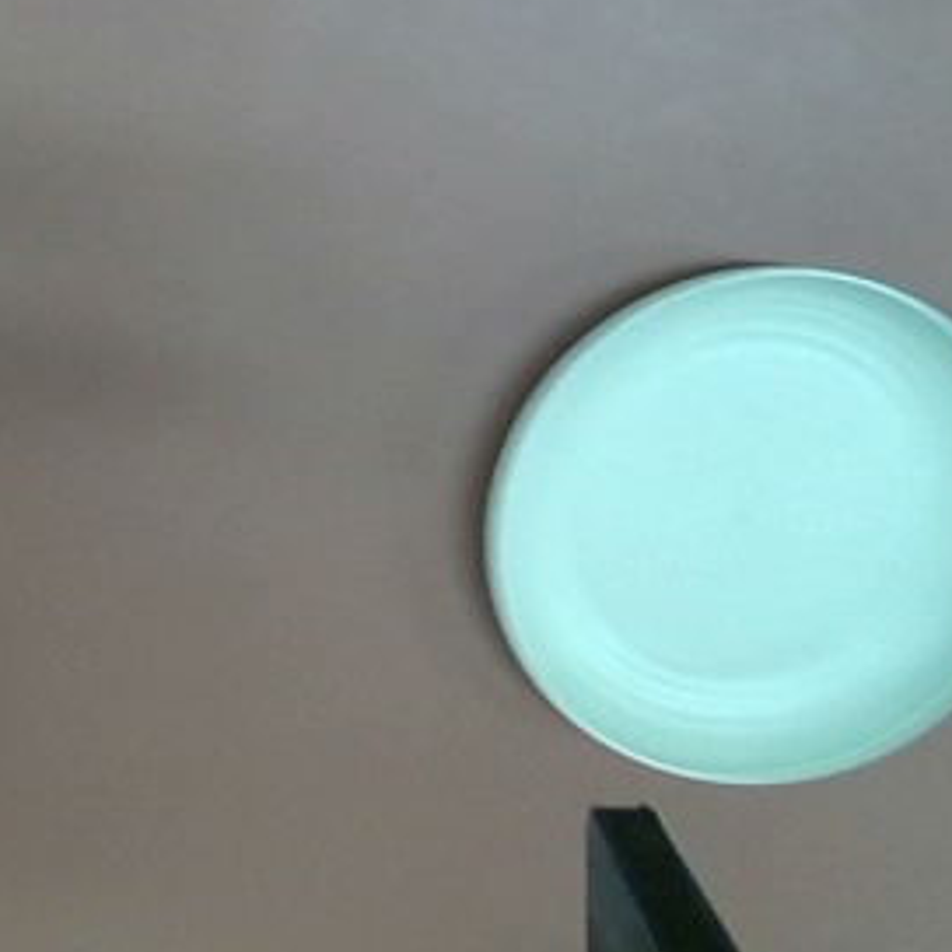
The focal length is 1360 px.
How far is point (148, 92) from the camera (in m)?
0.549
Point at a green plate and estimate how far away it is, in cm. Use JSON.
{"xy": [771, 495], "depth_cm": 57.0}
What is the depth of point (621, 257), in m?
0.557
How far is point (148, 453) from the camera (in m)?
0.582
